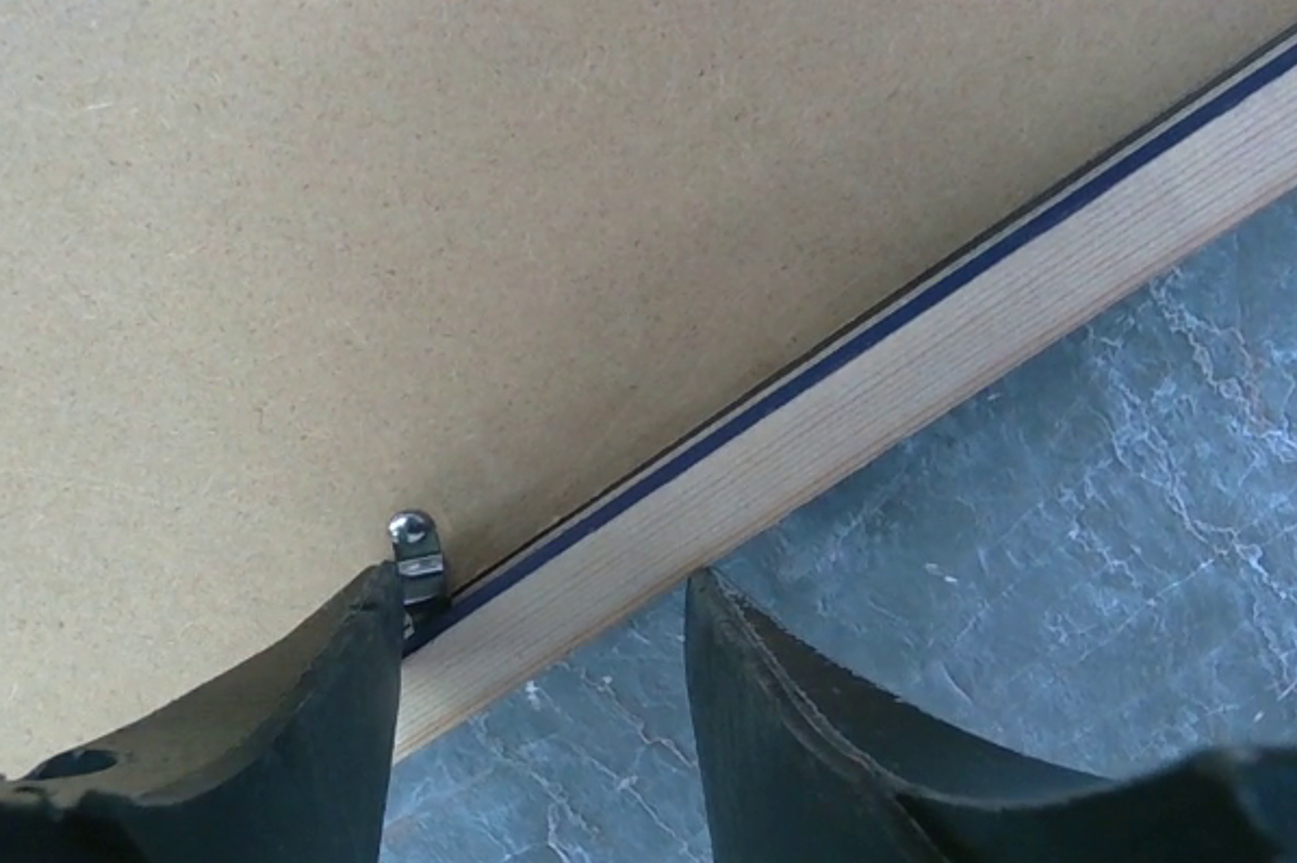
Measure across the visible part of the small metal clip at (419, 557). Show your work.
Actual size ≈ 1.7 cm
Endpoints: (410, 509), (430, 616)
Size in the image = √((430 - 410)² + (616 - 509)²) = 109 px
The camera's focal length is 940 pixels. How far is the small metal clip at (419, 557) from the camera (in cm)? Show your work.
Distance from the camera = focal length × actual size / size in the image = 940 × 1.7 / 109 = 14.7 cm
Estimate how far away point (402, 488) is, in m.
0.148
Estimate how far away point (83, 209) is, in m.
0.132
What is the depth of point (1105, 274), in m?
0.127
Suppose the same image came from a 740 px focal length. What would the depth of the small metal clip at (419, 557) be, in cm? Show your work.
Distance from the camera = focal length × actual size / size in the image = 740 × 1.7 / 109 = 11.5 cm
